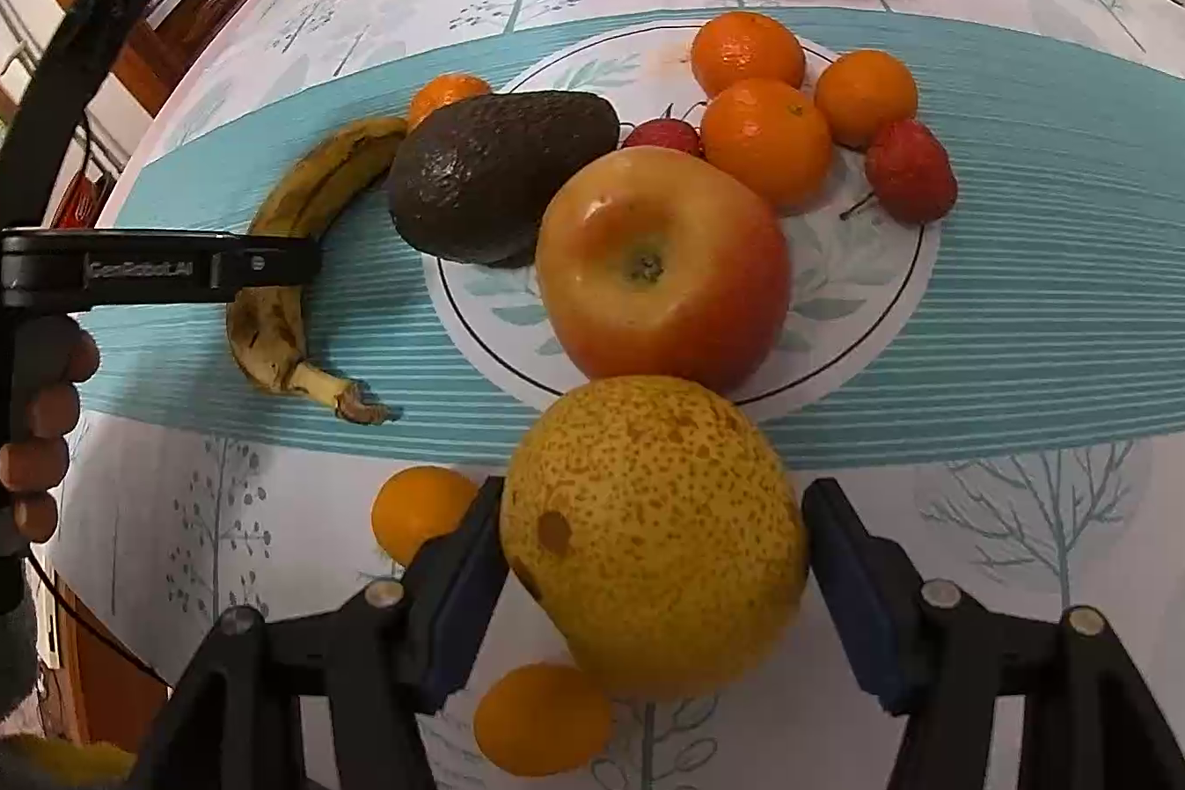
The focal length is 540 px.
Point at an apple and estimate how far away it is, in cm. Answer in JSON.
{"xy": [661, 261], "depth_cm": 12.3}
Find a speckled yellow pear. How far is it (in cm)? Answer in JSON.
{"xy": [651, 519], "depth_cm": 8.1}
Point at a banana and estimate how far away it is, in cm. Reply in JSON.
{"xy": [265, 325], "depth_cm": 16.6}
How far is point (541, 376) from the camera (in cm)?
17.0
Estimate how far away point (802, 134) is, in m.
0.156
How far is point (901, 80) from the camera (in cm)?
16.1
